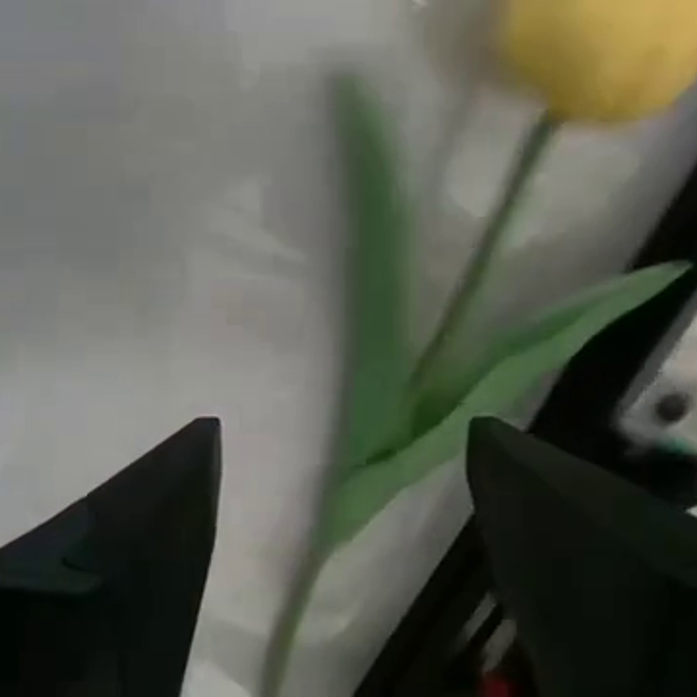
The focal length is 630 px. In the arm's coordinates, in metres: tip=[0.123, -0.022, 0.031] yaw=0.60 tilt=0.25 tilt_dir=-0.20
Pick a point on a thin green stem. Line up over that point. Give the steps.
Thin green stem: pixel (452, 320)
Where the gripper would land: (312, 322)
Error right in the picture ≈ 0.033 m
Error up in the picture ≈ -0.001 m
Picture right, in the arm's axes = (cos(yaw), sin(yaw)) = (cos(0.60), sin(0.60)) = (0.825, 0.565)
Picture up, in the arm's axes = (-sin(yaw), cos(yaw)) = (-0.565, 0.825)
Move = error right × picture right + error up × picture up = 0.033 × (0.825, 0.565) + (-0.001) × (-0.565, 0.825) = (0.028, 0.018) m
New position = tip + move = (0.123, -0.022) + (0.028, 0.018) = (0.151, -0.004) m
Length of the move = √(0.028² + 0.018²) = 0.033 m
Lined up before moving (within 0.02 m)? 0.033 ≥ 0.02, so no
